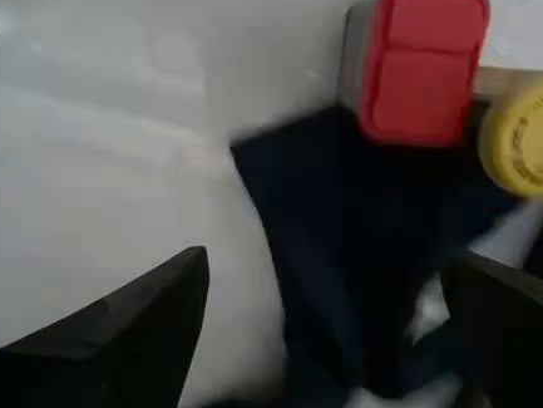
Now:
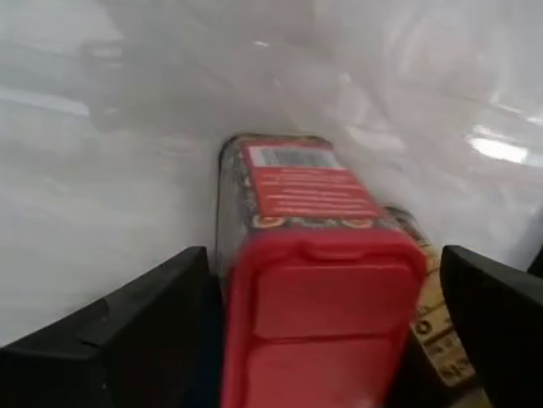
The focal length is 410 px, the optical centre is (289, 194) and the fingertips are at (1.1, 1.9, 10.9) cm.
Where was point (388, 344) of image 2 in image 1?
[466, 63]
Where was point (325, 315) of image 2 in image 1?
[429, 30]
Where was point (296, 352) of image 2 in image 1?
[411, 59]
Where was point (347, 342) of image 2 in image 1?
[442, 54]
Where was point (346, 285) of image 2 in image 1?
[443, 9]
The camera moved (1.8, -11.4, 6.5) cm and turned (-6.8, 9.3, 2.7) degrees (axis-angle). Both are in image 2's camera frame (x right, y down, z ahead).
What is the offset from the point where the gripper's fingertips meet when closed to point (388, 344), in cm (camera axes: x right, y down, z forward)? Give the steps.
In image 1: (466, 63)
Lens distortion: small
Without the rotation = (466, 63) rotated by (6.8, -9.3, -2.7) degrees = (390, 9)
Parallax in y = 9 − 344 = -335 px
Pixels from centre = 9 − 194 = -185 px
Depth = (focal length × move down − pixels from centre × move ahead) / parallax = (410 × (-11.4) − (-185) × 6.5) / (-335) = (-4674 − (-1202.5)) / (-335) = -3471.5 / (-335) = 10.4 cm
Right of the camera = (x − centre x) × depth / focal length = (388 − 289) × 10.4 / 410 = 2.5 cm
Down from the camera = (y − centre y) × depth / focal length = (344 − 194) × 10.4 / 410 = 3.8 cm
From the fingertips = (right, down, depth) − fingertips = (2.5, 3.8, 10.4) − (1.1, 1.9, 10.9) = (1.4, 1.9, -0.5) cm
Would the fingertips close on that exact spot? maybe
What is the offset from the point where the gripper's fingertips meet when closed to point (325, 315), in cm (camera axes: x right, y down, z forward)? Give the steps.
In image 1: (429, 30)
Lens distortion: small
Without the rotation = (429, 30) rotated by (6.8, -9.3, -2.7) degrees = (355, -27)
Parallax in y = -27 − 315 = -342 px
Pixels from centre = -27 − 194 = -221 px
Depth = (focal length × move down − pixels from centre × move ahead) / parallax = (410 × (-11.4) − (-221) × 6.5) / (-342) = (-4674 − (-1436.5)) / (-342) = -3237.5 / (-342) = 9.5 cm
Right of the camera = (x − centre x) × depth / focal length = (325 − 289) × 9.5 / 410 = 0.8 cm
Down from the camera = (y − centre y) × depth / focal length = (315 − 194) × 9.5 / 410 = 2.8 cm
From the fingertips = (right, down, depth) − fingertips = (0.8, 2.8, 9.5) − (1.1, 1.9, 10.9) = (-0.3, 0.9, -1.4) cm
Would the fingertips close on that exact spot? yes
